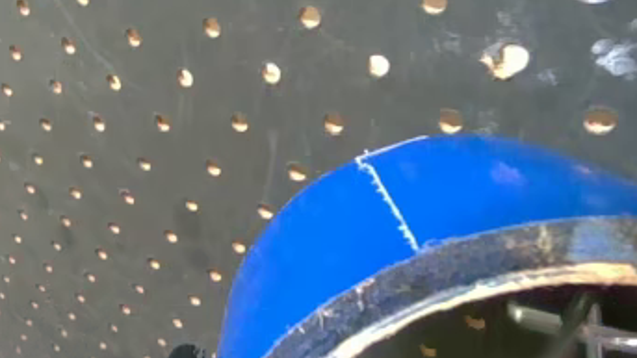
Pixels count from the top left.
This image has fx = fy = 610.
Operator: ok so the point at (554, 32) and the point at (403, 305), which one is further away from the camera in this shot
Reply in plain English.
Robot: The point at (554, 32) is further away.
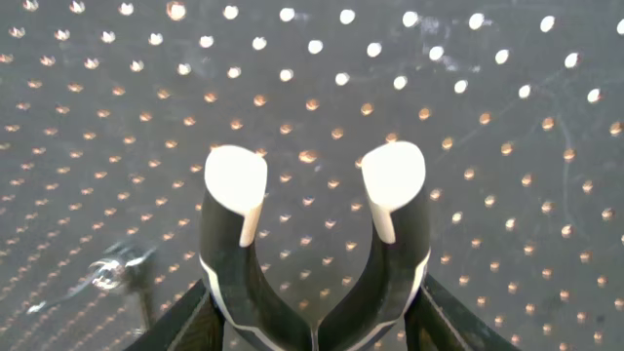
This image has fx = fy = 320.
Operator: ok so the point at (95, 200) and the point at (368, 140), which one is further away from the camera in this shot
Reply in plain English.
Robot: The point at (95, 200) is further away.
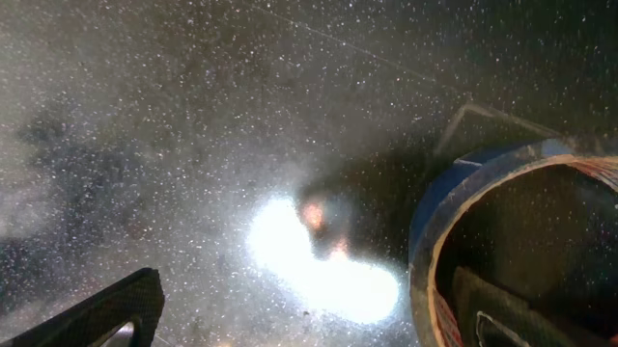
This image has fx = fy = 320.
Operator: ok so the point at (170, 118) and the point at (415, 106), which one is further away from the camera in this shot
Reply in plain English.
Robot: The point at (170, 118) is further away.
